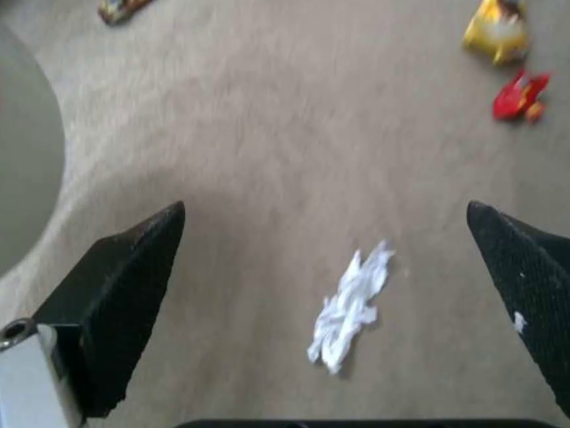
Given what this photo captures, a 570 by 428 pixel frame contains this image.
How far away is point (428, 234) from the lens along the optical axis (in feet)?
1.102

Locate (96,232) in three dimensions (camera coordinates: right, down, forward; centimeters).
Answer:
(-25.3, 1.9, 44.1)

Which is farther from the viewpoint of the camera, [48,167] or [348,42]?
[348,42]

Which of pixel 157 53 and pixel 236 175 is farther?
pixel 157 53

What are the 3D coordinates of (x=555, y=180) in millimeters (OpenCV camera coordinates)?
(292, -27, 333)

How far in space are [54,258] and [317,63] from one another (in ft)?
1.397

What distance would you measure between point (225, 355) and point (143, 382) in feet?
0.285

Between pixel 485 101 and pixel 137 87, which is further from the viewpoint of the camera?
pixel 137 87

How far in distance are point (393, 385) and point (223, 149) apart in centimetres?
31.4

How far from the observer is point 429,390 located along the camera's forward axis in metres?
0.273

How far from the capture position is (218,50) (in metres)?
0.572

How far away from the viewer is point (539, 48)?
1.372ft

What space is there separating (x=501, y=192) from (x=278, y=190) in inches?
9.97

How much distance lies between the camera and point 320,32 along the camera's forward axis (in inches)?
21.00

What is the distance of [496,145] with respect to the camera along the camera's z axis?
366mm

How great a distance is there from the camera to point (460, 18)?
0.477 meters

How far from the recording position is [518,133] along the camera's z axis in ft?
1.209
